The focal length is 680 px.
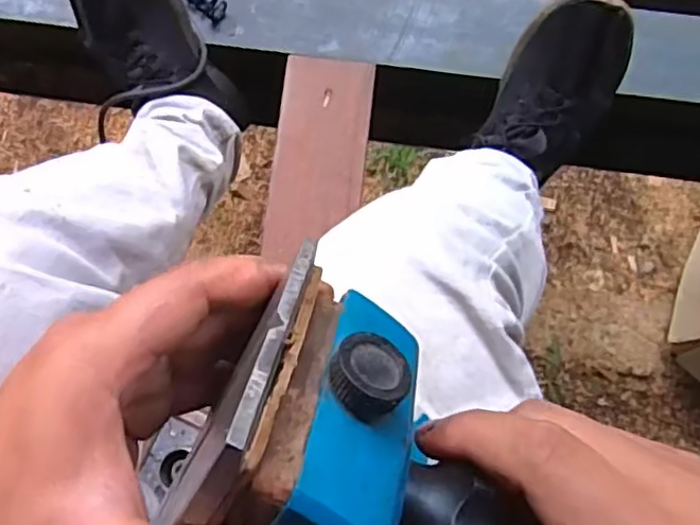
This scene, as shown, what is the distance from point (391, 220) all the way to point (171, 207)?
21.7 cm

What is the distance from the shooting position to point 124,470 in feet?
0.605

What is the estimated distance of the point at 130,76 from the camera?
632mm

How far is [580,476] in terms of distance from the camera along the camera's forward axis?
0.182 meters

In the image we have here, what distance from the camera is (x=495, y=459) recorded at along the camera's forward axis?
7.59 inches

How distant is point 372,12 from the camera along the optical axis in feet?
2.256

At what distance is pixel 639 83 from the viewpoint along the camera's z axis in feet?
2.329

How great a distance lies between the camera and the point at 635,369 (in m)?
1.561

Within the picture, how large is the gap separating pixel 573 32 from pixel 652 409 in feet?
3.915

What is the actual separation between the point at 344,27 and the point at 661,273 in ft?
3.992

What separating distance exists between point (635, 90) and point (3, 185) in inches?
23.76

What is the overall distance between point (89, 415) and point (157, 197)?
33.0 cm

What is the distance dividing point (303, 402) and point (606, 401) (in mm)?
1513

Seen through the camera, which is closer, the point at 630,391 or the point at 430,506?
the point at 430,506

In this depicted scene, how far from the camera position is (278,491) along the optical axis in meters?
0.153

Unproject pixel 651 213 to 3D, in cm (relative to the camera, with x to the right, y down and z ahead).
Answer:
(72.2, -12.1, 168.0)

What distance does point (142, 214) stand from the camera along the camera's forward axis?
18.22 inches

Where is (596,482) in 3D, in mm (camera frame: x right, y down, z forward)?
(62, 56, 183)

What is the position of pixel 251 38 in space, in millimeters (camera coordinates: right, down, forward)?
(-101, -231, 677)

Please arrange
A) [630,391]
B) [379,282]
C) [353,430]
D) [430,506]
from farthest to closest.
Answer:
1. [630,391]
2. [379,282]
3. [430,506]
4. [353,430]

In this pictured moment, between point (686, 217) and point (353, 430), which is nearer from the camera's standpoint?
point (353, 430)

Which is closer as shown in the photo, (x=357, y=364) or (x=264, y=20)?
(x=357, y=364)

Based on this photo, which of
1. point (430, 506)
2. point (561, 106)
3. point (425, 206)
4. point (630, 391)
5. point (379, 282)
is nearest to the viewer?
point (430, 506)
